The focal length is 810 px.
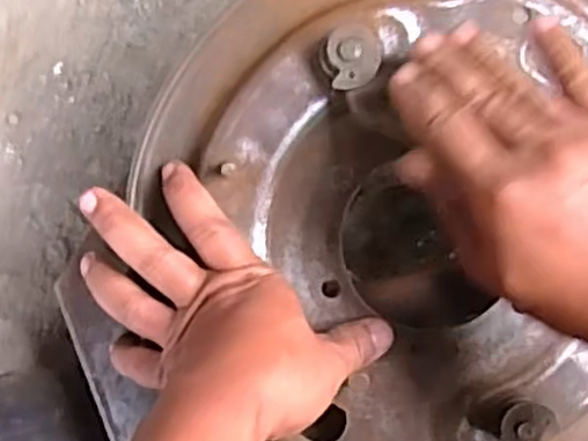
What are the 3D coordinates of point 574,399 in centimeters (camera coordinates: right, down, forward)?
(14.7, 9.4, 42.2)

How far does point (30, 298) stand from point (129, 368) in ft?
0.470

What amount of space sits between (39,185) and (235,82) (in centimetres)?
17.8

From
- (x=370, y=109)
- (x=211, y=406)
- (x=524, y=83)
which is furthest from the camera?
(x=370, y=109)

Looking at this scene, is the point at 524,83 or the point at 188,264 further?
the point at 188,264

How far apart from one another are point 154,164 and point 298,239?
0.267 ft

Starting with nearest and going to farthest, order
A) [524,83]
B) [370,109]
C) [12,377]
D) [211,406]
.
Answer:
[211,406], [524,83], [370,109], [12,377]

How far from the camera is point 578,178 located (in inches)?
12.27

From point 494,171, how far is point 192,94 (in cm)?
16.5

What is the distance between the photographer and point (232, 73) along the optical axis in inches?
16.03

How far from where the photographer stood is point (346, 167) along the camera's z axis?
40.5 centimetres

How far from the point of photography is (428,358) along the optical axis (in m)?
0.420

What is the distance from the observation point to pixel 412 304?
1.518 feet

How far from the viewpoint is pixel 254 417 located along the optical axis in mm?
309

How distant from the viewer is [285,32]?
1.326 ft

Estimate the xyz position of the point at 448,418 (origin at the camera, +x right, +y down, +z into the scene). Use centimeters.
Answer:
(8.1, 10.4, 42.2)

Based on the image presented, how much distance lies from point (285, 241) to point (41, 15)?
22.3 centimetres

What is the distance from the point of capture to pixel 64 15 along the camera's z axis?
1.634 ft

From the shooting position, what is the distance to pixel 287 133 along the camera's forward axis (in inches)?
15.74

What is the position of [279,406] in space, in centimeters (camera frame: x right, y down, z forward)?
(-0.6, 7.6, 32.9)

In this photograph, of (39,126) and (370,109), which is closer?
(370,109)

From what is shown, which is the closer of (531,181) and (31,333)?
(531,181)
